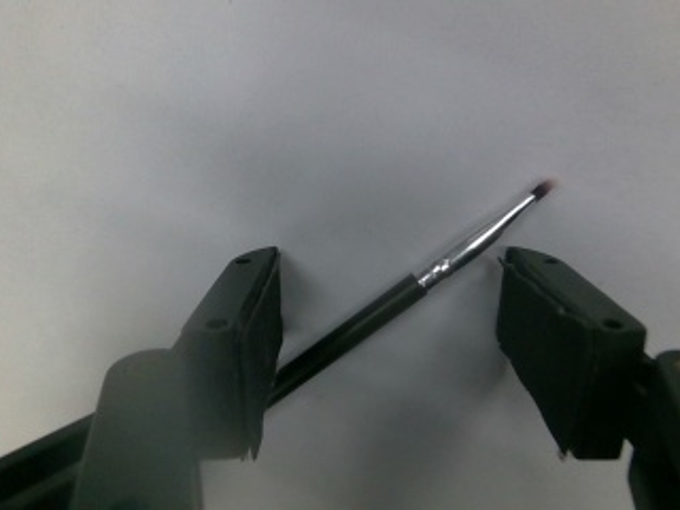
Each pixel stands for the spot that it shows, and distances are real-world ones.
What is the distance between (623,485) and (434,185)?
0.081 m

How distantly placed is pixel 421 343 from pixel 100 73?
92 millimetres

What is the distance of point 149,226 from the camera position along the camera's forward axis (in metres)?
0.104

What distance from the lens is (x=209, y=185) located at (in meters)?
0.102

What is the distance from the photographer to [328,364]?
107 mm

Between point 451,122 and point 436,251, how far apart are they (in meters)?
0.028

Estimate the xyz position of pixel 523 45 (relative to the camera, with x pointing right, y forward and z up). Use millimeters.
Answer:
(38, 95, 44)

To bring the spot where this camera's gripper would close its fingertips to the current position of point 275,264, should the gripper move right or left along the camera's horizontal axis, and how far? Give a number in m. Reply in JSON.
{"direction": "left", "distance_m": 0.025}

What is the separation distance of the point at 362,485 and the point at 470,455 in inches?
1.07

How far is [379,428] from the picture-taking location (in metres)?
0.110

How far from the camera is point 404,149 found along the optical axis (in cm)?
9.9

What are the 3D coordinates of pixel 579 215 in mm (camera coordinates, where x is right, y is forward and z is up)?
(53, 100, 9)

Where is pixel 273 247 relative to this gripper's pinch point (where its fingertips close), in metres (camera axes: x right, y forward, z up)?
(-0.026, -0.009, 0.008)

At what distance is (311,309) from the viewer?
106 mm

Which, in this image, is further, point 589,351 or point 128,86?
point 128,86

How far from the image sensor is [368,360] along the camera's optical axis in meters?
0.107

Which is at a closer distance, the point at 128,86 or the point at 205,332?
the point at 205,332

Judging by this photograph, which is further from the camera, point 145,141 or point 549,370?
point 145,141

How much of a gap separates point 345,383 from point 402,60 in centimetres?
7.3

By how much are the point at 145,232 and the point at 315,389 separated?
0.173ft

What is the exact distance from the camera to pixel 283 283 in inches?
4.14

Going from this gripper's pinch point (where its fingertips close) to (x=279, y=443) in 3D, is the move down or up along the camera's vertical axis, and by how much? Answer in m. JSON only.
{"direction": "down", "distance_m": 0.039}

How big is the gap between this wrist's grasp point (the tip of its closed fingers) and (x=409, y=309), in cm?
1.1

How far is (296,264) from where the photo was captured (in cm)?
10.4

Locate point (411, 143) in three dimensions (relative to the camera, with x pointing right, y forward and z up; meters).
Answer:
(0.015, 0.099, 0.024)
